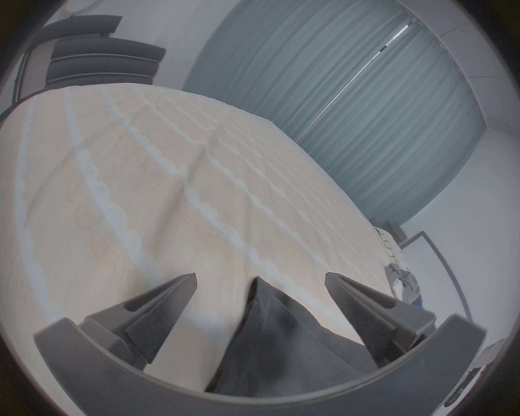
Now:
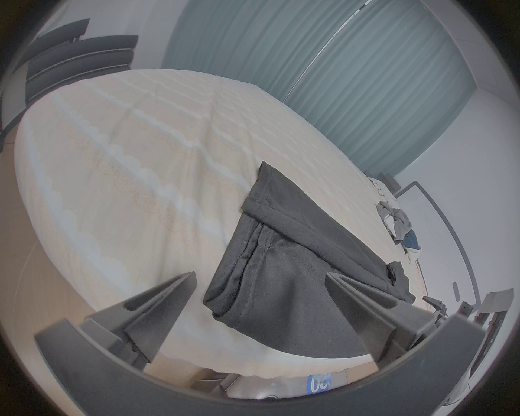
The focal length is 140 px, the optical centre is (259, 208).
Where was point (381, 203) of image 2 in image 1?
[391, 265]
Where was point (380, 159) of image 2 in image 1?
[389, 207]
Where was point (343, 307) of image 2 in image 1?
on the gripper
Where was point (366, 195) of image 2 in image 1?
[377, 258]
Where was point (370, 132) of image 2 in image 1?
[381, 178]
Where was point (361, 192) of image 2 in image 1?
[373, 256]
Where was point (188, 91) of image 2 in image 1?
[182, 119]
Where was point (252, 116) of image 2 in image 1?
[259, 163]
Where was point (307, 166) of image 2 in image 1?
[321, 243]
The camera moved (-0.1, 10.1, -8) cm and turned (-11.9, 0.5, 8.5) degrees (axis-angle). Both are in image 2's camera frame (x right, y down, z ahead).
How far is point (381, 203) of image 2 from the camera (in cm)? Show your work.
Match in image 1: (391, 265)
Lens distortion: too large to triangulate
Depth: about 61.7 cm
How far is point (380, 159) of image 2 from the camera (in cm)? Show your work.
Match in image 1: (389, 207)
Lens distortion: too large to triangulate
Depth: about 140.9 cm
